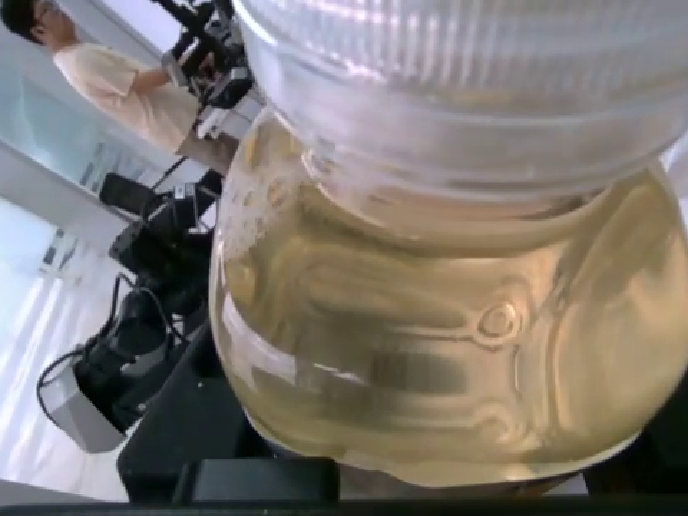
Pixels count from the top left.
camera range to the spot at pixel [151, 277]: 24 in
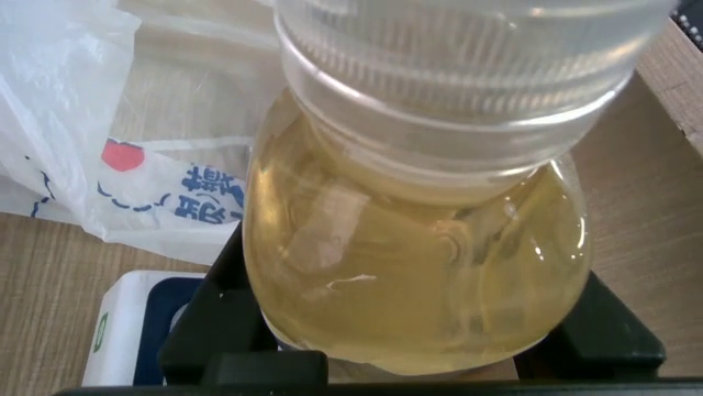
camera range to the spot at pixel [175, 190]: 10 in
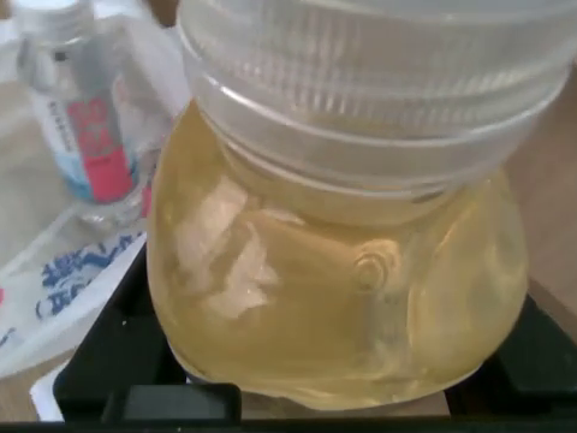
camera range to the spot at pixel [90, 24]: 9 in
